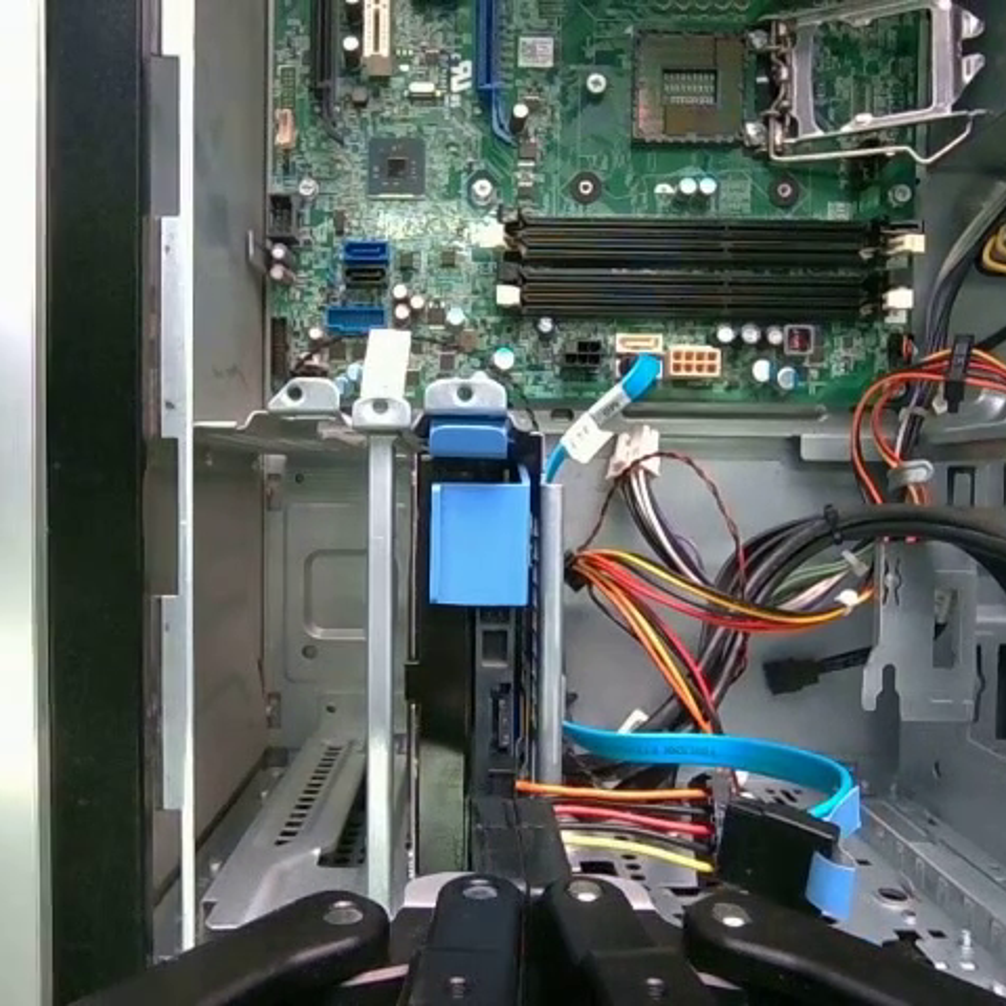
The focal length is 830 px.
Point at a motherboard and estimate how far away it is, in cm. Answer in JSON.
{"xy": [531, 183], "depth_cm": 31.4}
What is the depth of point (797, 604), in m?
0.29
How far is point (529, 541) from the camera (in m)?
0.18
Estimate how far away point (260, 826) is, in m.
0.24
